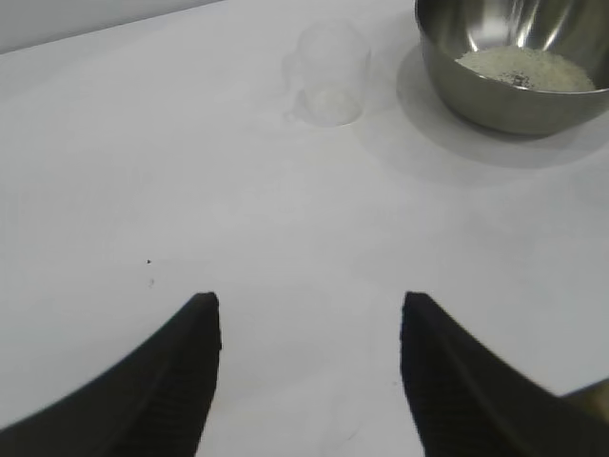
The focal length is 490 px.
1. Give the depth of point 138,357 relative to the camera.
88 mm
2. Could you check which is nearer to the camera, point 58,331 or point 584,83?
Point 58,331
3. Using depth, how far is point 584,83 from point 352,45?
227 mm
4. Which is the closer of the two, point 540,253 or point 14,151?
Point 540,253
